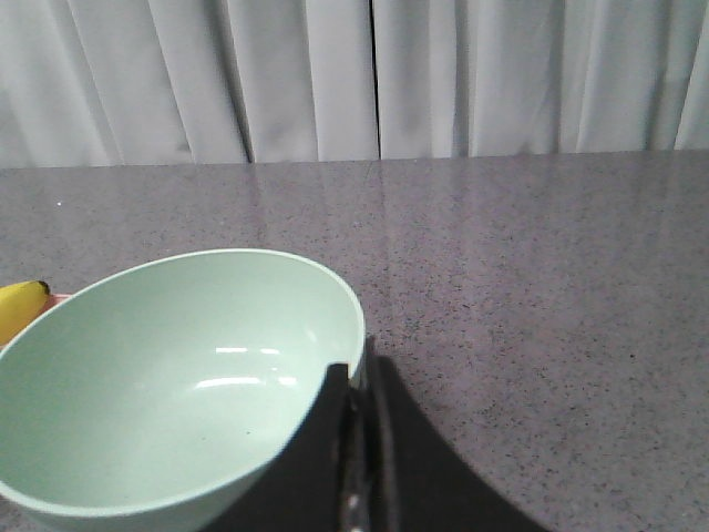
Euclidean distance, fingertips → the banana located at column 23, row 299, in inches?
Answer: Looks like 16.9 in.
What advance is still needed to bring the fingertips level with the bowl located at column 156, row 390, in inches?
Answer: Looks like 8.4 in.
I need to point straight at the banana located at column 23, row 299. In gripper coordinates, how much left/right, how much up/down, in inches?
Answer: Shift 10.7 in left and 4.8 in down.
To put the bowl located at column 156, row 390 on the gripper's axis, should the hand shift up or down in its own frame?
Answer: Shift down.
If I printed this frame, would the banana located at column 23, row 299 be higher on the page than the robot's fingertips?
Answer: Yes.
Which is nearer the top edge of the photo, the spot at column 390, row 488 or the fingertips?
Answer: The fingertips are closer to the top edge than the spot at column 390, row 488.
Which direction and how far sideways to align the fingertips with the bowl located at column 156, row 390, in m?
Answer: Close to 0.134 m left.
